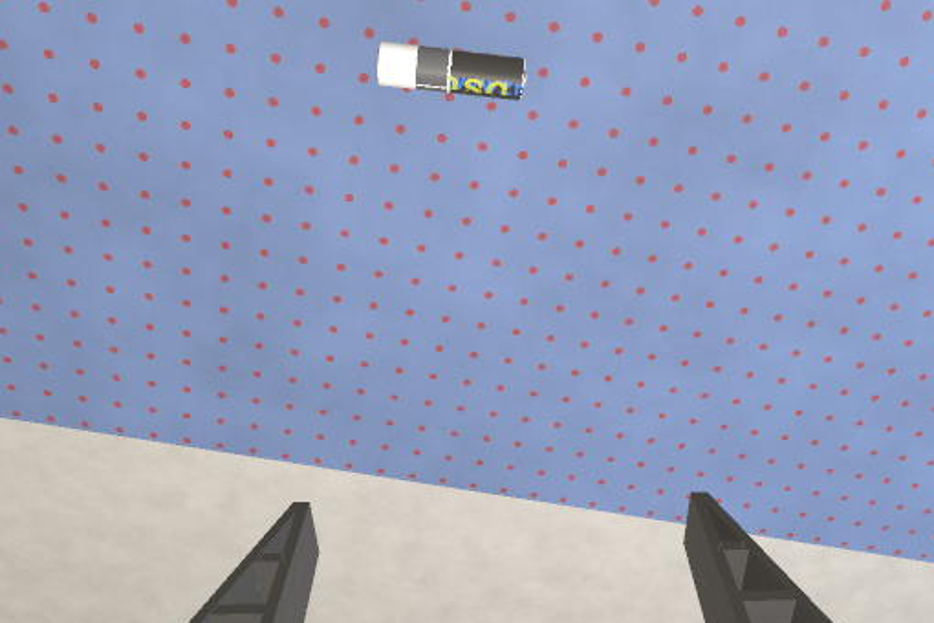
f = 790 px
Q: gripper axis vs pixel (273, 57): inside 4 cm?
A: nope
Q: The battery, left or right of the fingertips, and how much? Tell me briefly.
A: 1.4 cm left, approximately.
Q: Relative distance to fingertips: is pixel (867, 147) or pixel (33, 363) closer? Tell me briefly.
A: Pixel (867, 147) — that one's closer.
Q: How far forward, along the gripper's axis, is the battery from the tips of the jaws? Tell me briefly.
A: I'd say 18.1 cm.
